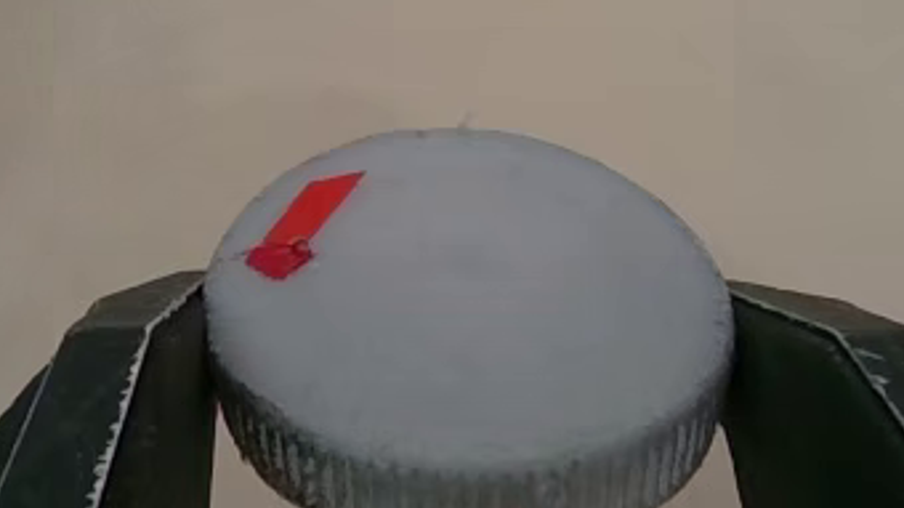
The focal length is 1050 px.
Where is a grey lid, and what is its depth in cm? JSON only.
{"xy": [479, 365], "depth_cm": 8.5}
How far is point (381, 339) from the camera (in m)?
0.087
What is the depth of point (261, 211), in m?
0.101
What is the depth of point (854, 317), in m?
0.081
